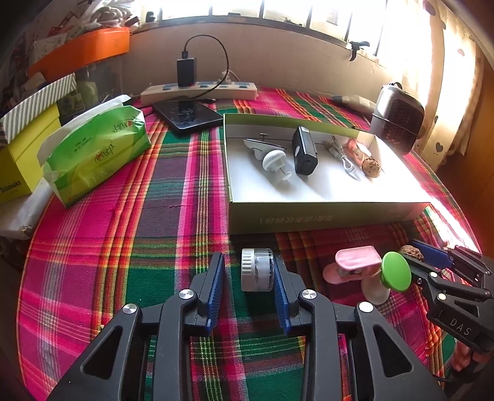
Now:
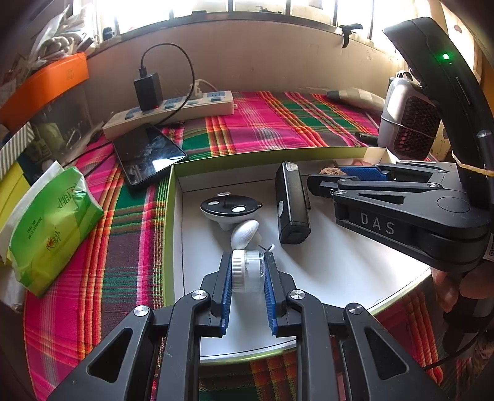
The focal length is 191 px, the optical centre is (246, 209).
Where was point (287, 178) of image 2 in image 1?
[302, 134]
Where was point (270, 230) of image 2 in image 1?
[289, 164]
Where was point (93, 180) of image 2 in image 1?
hidden
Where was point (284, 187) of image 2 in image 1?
[300, 138]
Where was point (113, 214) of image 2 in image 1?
[160, 147]
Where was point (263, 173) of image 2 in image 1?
[284, 135]
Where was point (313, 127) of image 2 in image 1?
[318, 118]
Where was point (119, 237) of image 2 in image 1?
[167, 160]
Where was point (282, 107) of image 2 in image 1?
[294, 101]
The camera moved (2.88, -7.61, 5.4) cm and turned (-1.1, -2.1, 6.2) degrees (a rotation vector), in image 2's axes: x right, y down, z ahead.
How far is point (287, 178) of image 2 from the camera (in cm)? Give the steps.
Match in image 1: (302, 134)
Lens distortion: too large to triangulate
Depth: about 14.9 cm
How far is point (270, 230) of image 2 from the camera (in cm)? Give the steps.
Match in image 1: (289, 164)
Lens distortion: small
Corrected for the turn = (289, 164) rotated by (1.1, 2.1, -6.2) degrees = (291, 155)
Shift in y = 155 - 230 = -75 px
Pixels from centre = 155 - 209 = -54 px
Depth = (focal length * move down - pixels from centre * move ahead) / shift = (191 * (-7.61) - (-54) * 5.4) / (-75) = (-1453.51 - (-291.6)) / (-75) = -1161.91 / (-75) = 15.5 cm
